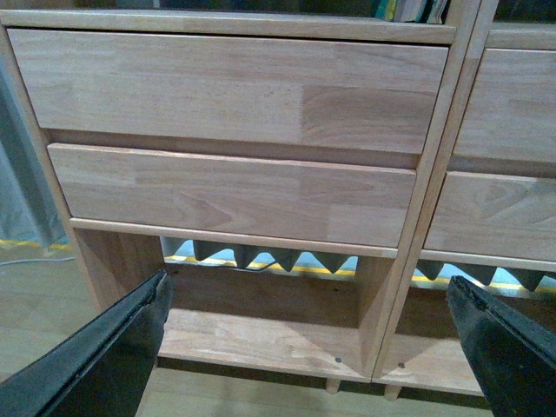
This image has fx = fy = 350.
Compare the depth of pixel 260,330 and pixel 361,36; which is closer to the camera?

Pixel 361,36.

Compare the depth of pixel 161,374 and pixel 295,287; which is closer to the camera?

Pixel 161,374.

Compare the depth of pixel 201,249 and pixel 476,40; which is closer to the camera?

Pixel 476,40.

